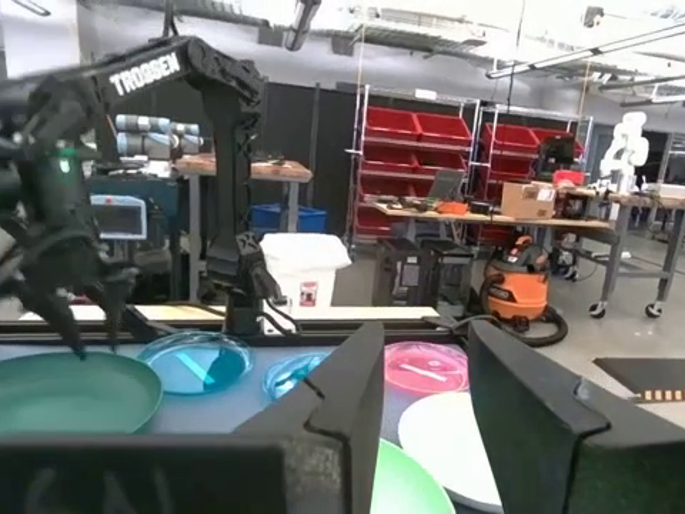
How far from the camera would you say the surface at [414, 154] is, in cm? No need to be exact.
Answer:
That's 479 centimeters.
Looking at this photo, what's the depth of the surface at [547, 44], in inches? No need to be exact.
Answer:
It's 196 inches away.
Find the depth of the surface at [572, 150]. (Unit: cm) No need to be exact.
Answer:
The depth is 390 centimeters.
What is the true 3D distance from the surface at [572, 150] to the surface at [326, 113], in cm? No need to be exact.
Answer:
I'd say 235 centimeters.
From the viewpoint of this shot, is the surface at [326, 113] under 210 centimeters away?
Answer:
no
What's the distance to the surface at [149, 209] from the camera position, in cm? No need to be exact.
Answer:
Roughly 280 centimeters from the viewpoint.
